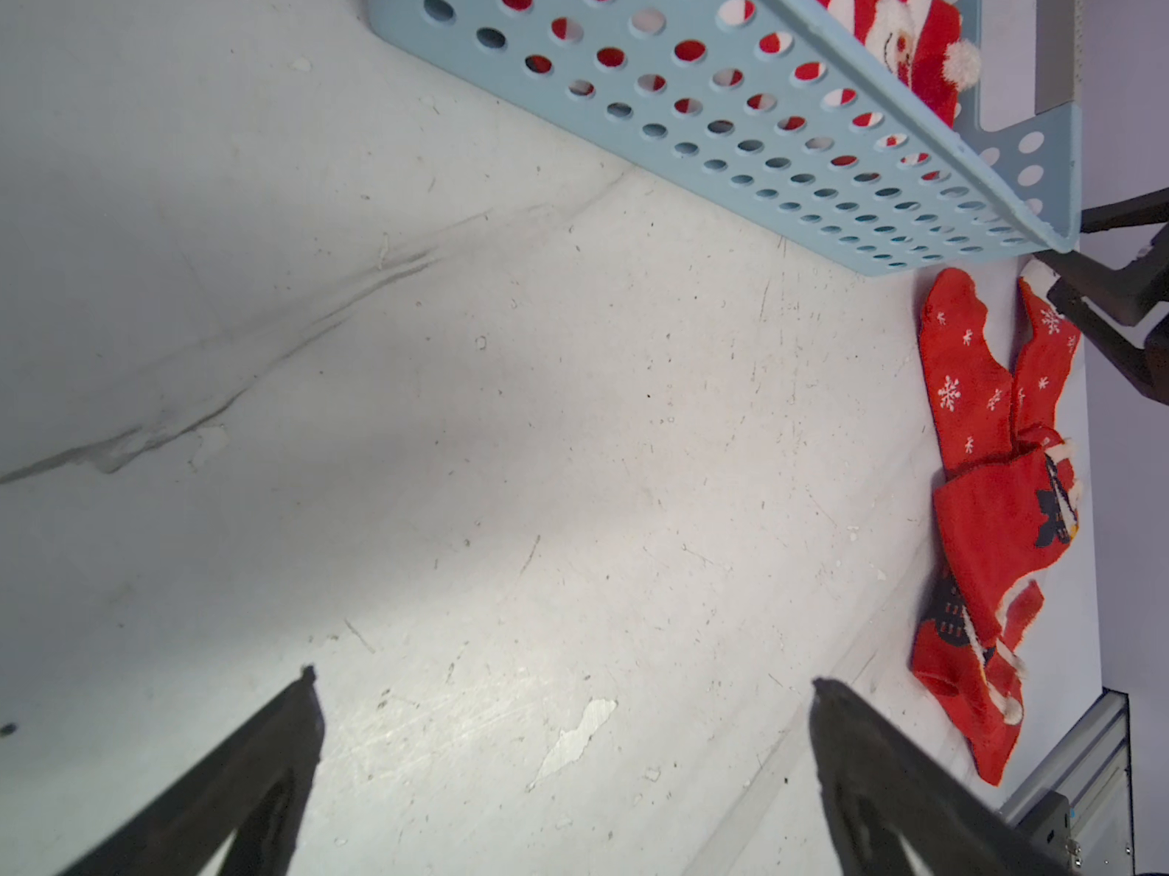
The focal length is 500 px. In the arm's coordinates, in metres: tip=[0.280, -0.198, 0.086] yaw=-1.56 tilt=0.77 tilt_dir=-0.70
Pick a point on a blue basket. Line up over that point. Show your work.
Blue basket: at (887, 208)
Where the gripper would land: (458, 620)
Gap right in the picture ≈ 0.152 m
Gap up in the picture ≈ 0.138 m
Picture right, in the arm's axes = (cos(yaw), sin(yaw)) = (cos(-1.56), sin(-1.56)) = (0.011, -1.000)
Picture up, in the arm's axes = (-sin(yaw), cos(yaw)) = (1.000, 0.011)
Move = gap right × picture right + gap up × picture up = 0.152 × (0.011, -1.000) + 0.138 × (1.000, 0.011) = (0.140, -0.150) m
New position = tip + move = (0.280, -0.198) + (0.140, -0.150) = (0.420, -0.348) m
Length of the move = √(0.140² + (-0.150)²) = 0.205 m
Lined up already (within 0.02 m)? 0.205 ≥ 0.02, so no
